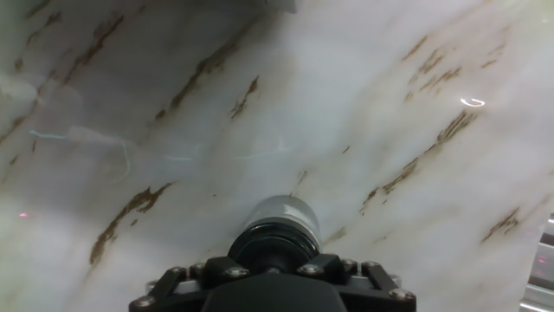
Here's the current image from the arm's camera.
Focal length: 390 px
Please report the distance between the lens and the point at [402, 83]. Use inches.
13.5 inches
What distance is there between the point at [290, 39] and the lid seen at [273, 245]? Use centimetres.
19.1 centimetres
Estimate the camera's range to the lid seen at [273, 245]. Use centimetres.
24.3 centimetres
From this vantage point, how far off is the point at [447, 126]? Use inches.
13.5 inches
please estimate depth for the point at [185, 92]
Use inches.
14.1 inches
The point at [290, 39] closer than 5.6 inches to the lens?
nope
